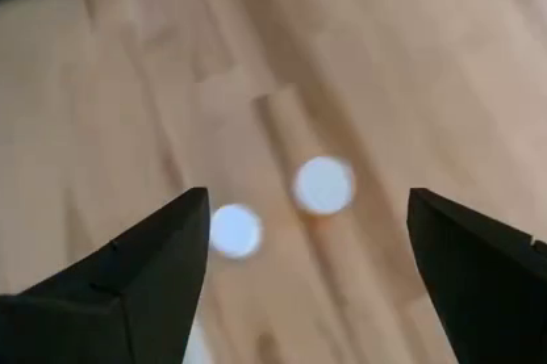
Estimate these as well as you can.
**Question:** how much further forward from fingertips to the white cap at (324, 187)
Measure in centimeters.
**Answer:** 20.4 cm

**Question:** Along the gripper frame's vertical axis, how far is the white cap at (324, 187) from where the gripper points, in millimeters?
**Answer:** 104 mm down

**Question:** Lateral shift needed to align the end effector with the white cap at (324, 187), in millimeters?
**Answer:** 29 mm right

